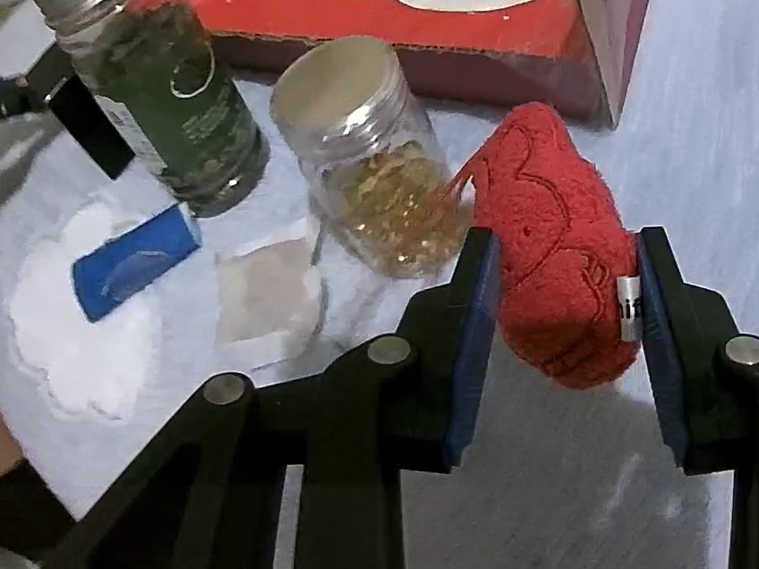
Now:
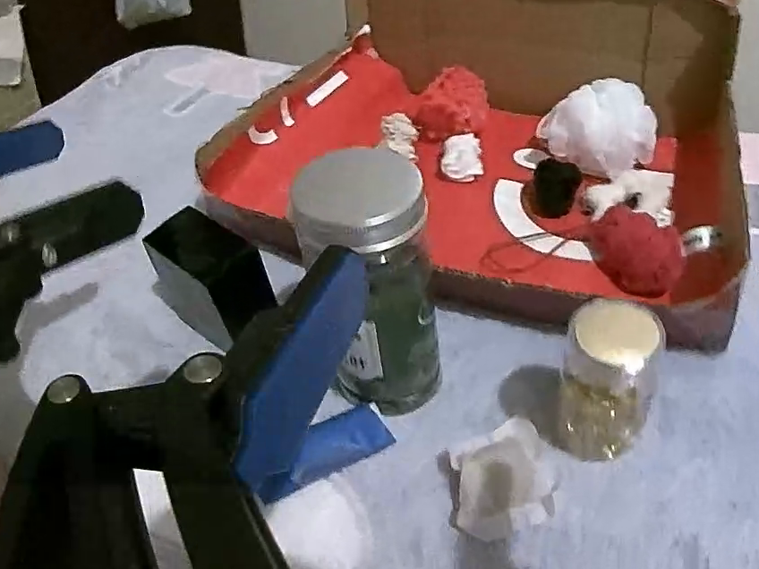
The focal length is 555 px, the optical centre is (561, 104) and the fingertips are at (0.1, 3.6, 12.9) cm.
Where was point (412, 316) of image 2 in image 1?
[161, 88]
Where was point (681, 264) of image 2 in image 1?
[563, 1]
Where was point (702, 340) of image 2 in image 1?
[585, 107]
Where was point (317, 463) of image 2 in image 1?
[128, 273]
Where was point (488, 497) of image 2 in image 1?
[249, 309]
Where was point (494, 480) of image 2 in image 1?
[256, 289]
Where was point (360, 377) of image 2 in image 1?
[153, 171]
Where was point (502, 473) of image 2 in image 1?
[267, 281]
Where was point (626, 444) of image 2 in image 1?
[437, 254]
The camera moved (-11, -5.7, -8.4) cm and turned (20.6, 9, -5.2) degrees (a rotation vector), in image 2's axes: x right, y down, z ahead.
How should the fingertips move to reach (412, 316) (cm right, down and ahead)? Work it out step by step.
Same point in image 1: (161, 88)
Lens distortion: too large to triangulate
Depth ≈ 22.2 cm
Right of the camera ≈ -6.5 cm
Down from the camera ≈ 9.2 cm
From the fingertips = (right, down, depth) - fingertips = (-6.5, 9.2, 22.2) - (0.1, 3.6, 12.9) = (-6.6, 5.6, 9.3) cm
Between the fingers? no
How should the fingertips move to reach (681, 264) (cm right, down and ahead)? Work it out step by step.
Same point in image 1: (563, 1)
Lens distortion: small
With the camera's turn undone = (563, 1) rotated by (-20.6, -9, 5.2) degrees = (475, 199)
Shift in x = 475 - 681 = -206 px
Pixels from centre = 475 - 561 = -86 px
Depth = (focal length * move right - pixels from centre * move ahead) / shift = (555 * (-11) - (-86) * (-8.4)) / (-206) = (-6105 - 722.4) / (-206) = -6827.4 / (-206) = 33.1 cm
Right of the camera ≈ 7.5 cm
Down from the camera ≈ 10.0 cm
From the fingertips = (right, down, depth) - fingertips = (7.5, 10.0, 33.1) - (0.1, 3.6, 12.9) = (7.4, 6.4, 20.2) cm
Between the fingers? no
